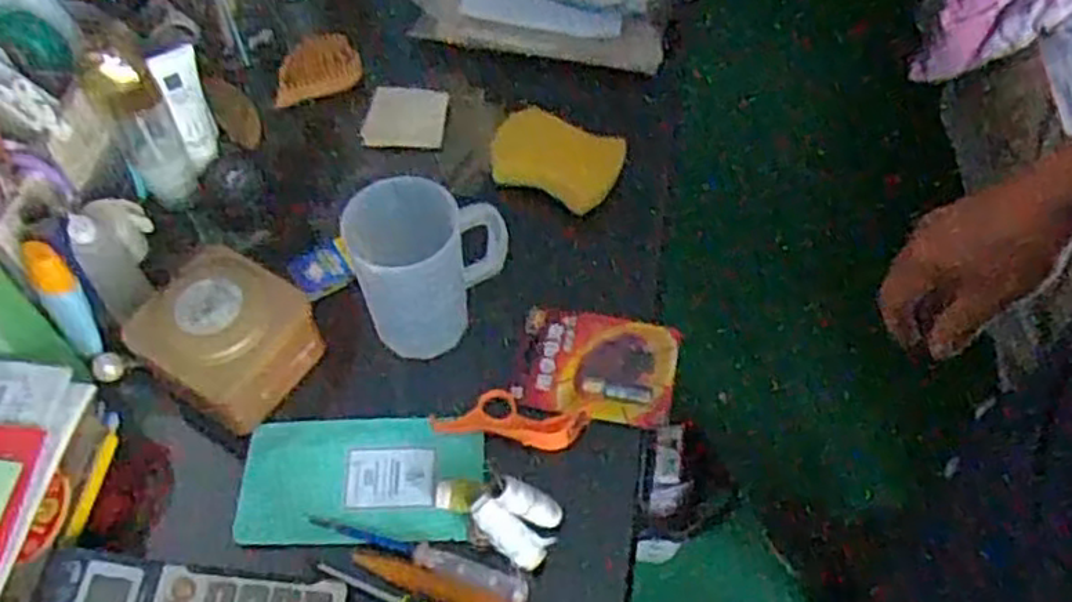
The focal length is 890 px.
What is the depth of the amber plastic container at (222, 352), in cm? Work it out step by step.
Endpoints: (171, 278), (292, 391)
Actual size ≈ 11.5 cm
Size in pixels = √((292 - 171)² + (391 - 278)²) = 166 px
Depth = focal length × actual size / size in pixels = 890 × 11.5 / 166 = 61.7 cm
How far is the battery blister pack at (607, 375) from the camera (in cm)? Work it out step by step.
Endpoints: (518, 353), (675, 379)
Actual size ≈ 11.3 cm
Size in pixels = √((675 - 518)² + (379 - 353)²) = 159 px
Depth = focal length × actual size / size in pixels = 890 × 11.3 / 159 = 63.3 cm
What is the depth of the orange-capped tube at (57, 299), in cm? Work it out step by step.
Endpoints: (30, 239), (90, 359)
Actual size ≈ 9.2 cm
Size in pixels = √((90 - 30)² + (359 - 239)²) = 134 px
Depth = focal length × actual size / size in pixels = 890 × 9.2 / 134 = 61.1 cm
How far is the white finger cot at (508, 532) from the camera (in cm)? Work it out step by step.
Endpoints: (472, 505), (543, 563)
Actual size ≈ 5.8 cm
Size in pixels = √((543 - 472)² + (563 - 505)²) = 92 px
Depth = focal length × actual size / size in pixels = 890 × 5.8 / 92 = 56.1 cm
